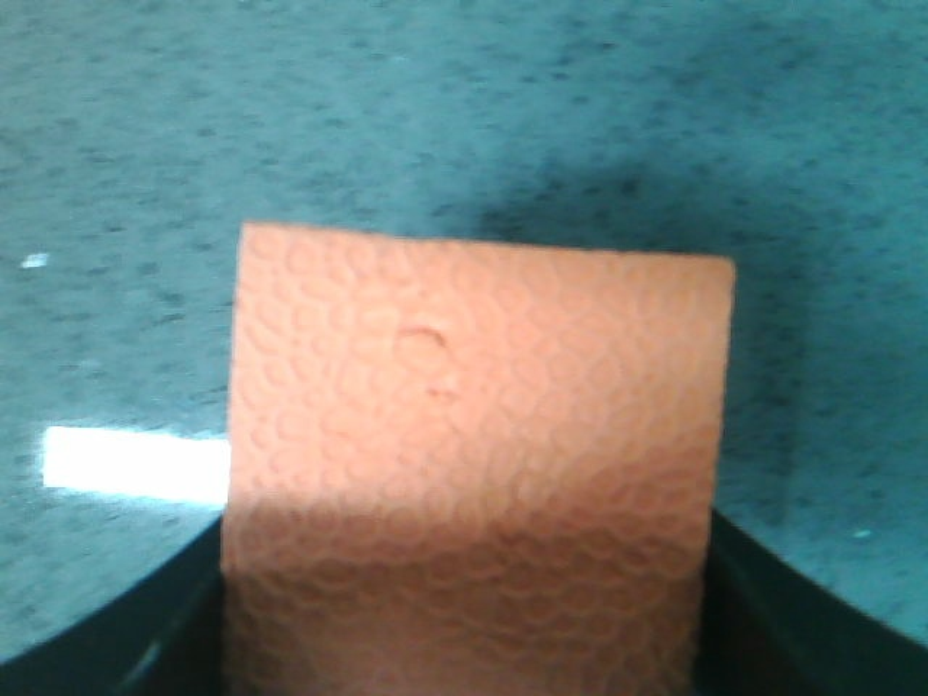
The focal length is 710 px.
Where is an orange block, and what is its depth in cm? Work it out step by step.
Pixel: (474, 427)
Opposite edges: (232, 457), (712, 491)
Size in the image = √((712 − 232)² + (491 − 457)²) = 481 px
Real size ≈ 5.7 cm
Depth = focal length × real size ÷ size in the image = 710 × 5.7 ÷ 481 = 8.4 cm
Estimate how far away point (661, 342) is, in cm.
8.5
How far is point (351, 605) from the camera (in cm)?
8.4
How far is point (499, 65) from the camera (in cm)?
19.4
